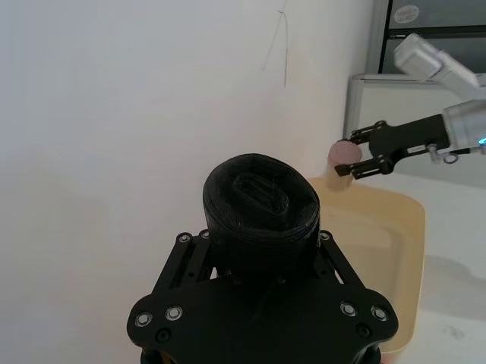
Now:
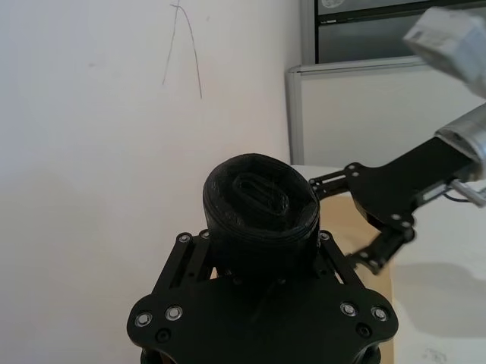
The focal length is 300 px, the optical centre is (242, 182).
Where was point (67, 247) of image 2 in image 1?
[191, 177]
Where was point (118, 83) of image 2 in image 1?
[237, 70]
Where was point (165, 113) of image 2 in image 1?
[259, 97]
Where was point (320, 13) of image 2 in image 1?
[390, 27]
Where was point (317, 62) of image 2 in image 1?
[380, 72]
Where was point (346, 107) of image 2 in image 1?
[403, 117]
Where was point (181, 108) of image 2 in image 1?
[269, 95]
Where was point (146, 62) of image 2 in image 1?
[254, 56]
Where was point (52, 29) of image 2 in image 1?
[211, 29]
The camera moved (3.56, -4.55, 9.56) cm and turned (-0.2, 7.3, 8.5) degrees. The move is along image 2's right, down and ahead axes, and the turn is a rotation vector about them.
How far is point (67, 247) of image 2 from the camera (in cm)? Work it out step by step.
Match in image 1: (191, 177)
Lens distortion: small
With the camera's turn undone = (191, 177) rotated by (0.2, -7.3, -8.5) degrees = (150, 187)
Disparity in x = 150 - 67 = 83 px
Pixels from centre = 150 - 242 = -92 px
Depth = (focal length * move right - pixels from centre * move ahead) / disparity = (300 * 3.56 - (-92) * 9.56) / 83 = (1068 - (-879.52)) / 83 = 1947.52 / 83 = 23.5 cm
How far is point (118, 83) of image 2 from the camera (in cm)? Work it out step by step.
Match in image 1: (237, 70)
Lens distortion: small
With the camera's turn undone = (237, 70) rotated by (0.2, -7.3, -8.5) degrees = (182, 72)
Disparity in x = 182 - 118 = 64 px
Pixels from centre = 182 - 242 = -60 px
Depth = (focal length * move right - pixels from centre * move ahead) / disparity = (300 * 3.56 - (-60) * 9.56) / 64 = (1068 - (-573.6)) / 64 = 1641.6 / 64 = 25.6 cm
